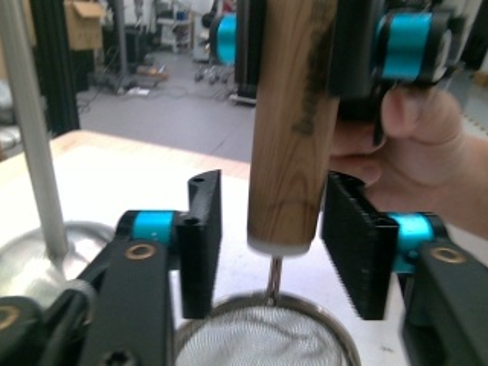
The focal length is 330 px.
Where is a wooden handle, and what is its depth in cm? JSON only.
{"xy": [296, 105], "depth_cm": 8.7}
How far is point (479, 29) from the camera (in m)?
4.004
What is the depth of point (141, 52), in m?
3.755
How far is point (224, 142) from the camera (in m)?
2.461
